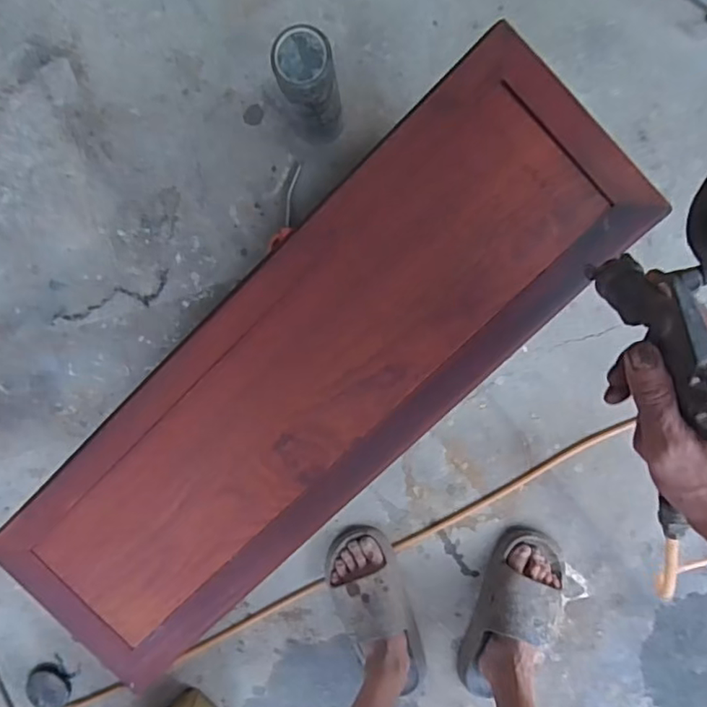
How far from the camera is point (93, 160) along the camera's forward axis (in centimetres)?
84.2

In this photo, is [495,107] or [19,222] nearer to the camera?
[495,107]

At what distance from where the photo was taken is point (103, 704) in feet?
3.00

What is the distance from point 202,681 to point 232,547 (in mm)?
520

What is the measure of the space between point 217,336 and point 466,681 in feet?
2.32

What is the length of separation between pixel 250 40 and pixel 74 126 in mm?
287

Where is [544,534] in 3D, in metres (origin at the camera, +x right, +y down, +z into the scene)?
(0.292, 0.279, 0.862)

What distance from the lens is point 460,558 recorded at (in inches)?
34.52

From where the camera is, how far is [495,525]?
2.858 feet

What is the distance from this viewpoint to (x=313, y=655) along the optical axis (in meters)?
0.90

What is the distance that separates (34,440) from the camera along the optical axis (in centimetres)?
88.1

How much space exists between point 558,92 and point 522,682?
731 mm

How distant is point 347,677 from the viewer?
0.91 m

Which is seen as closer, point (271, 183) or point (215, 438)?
point (215, 438)

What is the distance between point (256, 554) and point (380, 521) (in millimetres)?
362

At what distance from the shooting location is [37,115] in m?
0.84

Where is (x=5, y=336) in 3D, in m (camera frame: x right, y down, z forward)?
(-0.547, -0.025, 0.866)

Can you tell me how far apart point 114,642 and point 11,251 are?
611mm

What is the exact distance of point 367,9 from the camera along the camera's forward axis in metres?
0.82

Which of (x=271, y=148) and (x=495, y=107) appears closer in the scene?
(x=495, y=107)

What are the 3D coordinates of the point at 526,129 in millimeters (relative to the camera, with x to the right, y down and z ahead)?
(147, -191, 502)
